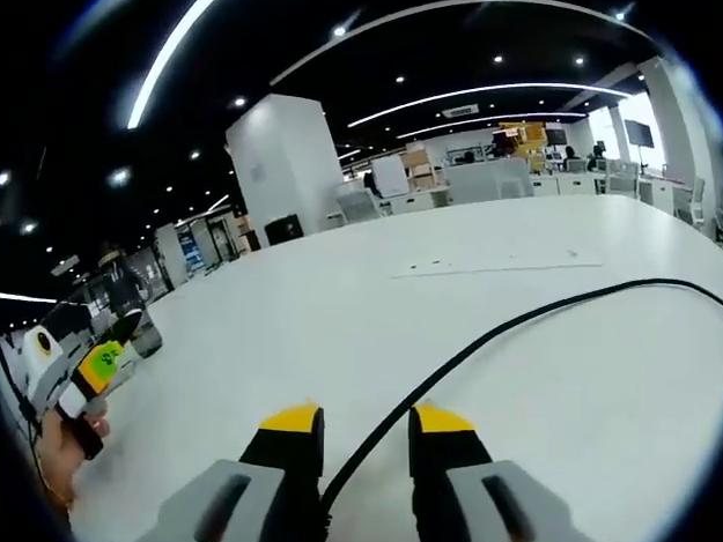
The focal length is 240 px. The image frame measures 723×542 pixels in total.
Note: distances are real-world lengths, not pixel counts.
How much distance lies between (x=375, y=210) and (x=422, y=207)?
1.549 ft

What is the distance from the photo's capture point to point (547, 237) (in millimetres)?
307

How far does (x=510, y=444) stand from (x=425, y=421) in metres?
0.062

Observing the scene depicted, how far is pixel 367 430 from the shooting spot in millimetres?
128

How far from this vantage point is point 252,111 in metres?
2.390

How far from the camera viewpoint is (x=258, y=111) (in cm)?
236.8

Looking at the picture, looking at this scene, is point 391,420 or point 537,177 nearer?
point 391,420

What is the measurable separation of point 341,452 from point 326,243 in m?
0.698

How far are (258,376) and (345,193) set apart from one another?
7.994 feet

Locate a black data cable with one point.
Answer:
[499, 329]

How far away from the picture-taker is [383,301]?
11.17 inches

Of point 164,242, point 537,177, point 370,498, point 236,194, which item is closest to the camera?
point 370,498

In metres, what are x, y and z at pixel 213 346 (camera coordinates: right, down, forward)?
(-0.219, 0.107, 0.300)

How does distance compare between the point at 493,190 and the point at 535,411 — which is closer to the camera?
the point at 535,411

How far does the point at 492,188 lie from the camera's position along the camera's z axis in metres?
1.130

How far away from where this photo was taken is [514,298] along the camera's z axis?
20.3 cm

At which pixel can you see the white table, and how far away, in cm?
(338, 319), 27.4 cm

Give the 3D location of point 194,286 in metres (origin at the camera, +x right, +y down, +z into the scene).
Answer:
(-0.781, 0.056, 0.953)

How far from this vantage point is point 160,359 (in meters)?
0.305
